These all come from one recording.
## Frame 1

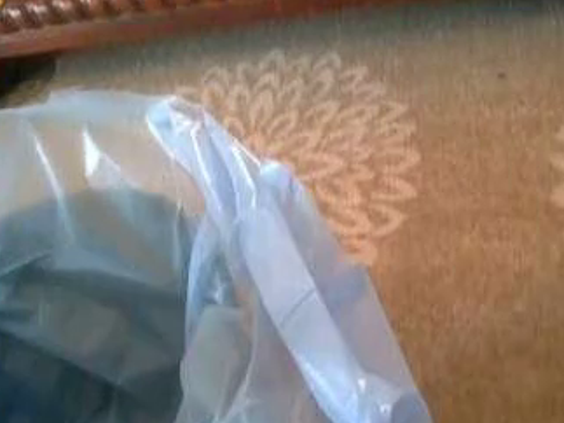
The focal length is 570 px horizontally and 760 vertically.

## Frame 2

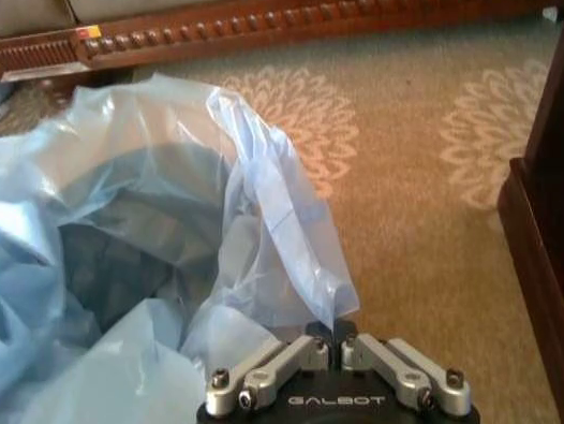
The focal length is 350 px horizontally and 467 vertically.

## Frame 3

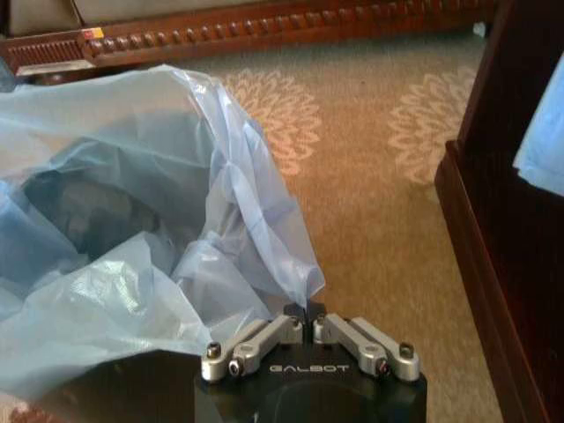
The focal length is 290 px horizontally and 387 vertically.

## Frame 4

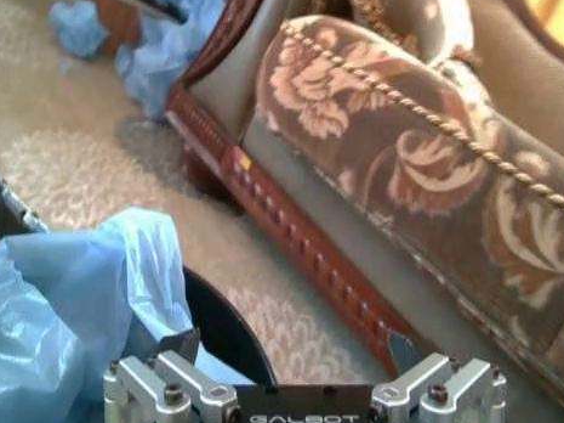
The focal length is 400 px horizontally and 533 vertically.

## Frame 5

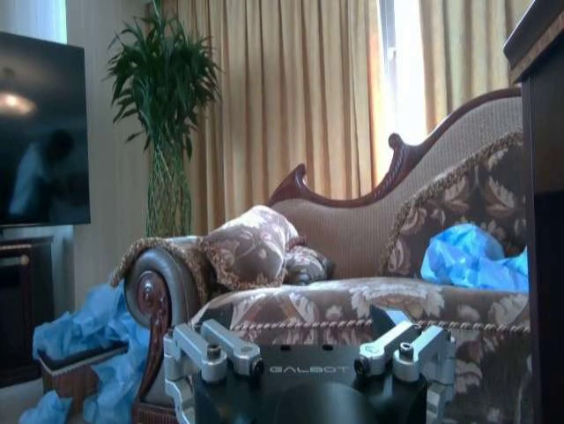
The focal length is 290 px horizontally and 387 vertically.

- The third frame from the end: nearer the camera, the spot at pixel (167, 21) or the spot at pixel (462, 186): The spot at pixel (462, 186)
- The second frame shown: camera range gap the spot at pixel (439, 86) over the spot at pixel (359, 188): 10.7 centimeters
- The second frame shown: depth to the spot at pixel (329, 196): 62.5 centimeters
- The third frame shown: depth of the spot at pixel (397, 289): 45.4 centimeters
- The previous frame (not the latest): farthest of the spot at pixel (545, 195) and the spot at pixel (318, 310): The spot at pixel (318, 310)
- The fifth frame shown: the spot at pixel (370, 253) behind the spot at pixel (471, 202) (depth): 33.0 centimeters
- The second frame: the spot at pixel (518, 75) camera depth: 68.9 centimeters
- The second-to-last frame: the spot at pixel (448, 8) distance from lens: 98.9 centimeters
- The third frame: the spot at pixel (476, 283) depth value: 40.8 centimeters
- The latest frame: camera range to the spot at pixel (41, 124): 192.9 centimeters
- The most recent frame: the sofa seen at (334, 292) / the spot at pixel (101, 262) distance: 228.1 centimeters
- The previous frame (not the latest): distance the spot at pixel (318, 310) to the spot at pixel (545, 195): 51.9 centimeters
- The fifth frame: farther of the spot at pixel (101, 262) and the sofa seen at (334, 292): The spot at pixel (101, 262)
